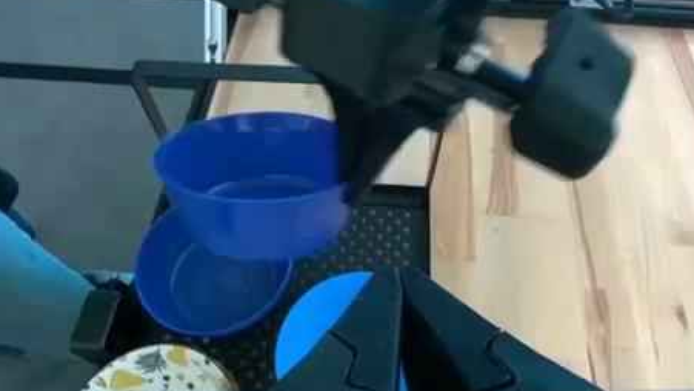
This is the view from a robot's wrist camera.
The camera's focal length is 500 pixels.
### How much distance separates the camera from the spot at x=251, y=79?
34.7 centimetres

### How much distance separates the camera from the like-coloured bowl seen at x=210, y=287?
41.5 centimetres

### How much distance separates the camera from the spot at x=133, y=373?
33.6 centimetres

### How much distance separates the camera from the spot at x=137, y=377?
33.8 centimetres

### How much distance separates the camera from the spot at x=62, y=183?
143.4 centimetres

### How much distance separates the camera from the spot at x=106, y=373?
32.7 centimetres

